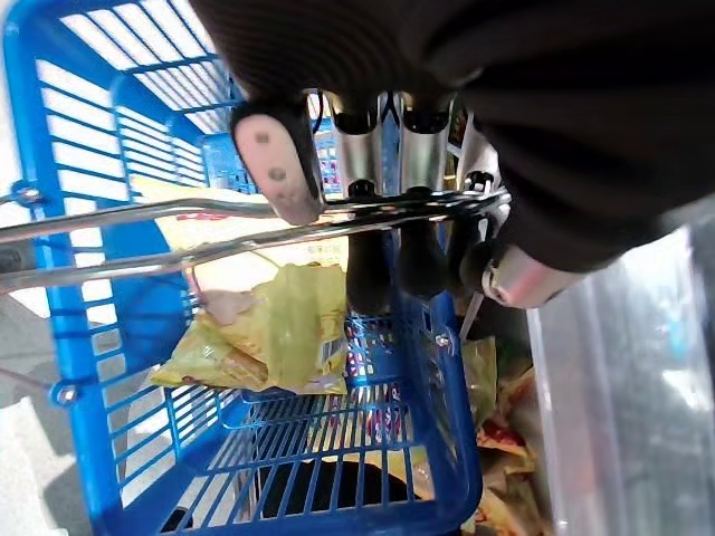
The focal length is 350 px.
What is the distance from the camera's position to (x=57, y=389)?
0.763 feet

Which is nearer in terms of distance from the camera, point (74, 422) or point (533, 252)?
point (533, 252)

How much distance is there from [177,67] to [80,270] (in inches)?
9.69

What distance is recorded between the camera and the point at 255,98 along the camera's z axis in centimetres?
7.4

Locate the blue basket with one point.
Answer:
(77,336)

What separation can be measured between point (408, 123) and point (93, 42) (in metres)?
0.31

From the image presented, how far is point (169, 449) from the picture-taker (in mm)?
317

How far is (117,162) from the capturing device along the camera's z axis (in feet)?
1.00

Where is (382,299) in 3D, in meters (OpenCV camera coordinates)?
(0.007, 0.005, 0.135)

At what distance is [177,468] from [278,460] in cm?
9.0

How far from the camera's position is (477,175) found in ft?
0.40

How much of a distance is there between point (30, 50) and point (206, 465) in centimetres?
35.9

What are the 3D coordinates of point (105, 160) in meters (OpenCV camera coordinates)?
(-0.217, -0.107, 0.293)

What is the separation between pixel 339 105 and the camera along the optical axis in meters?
0.10

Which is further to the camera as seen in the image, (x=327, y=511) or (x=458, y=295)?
(x=327, y=511)

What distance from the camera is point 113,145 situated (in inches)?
11.92

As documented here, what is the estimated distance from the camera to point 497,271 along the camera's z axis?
100mm

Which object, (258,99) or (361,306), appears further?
(361,306)
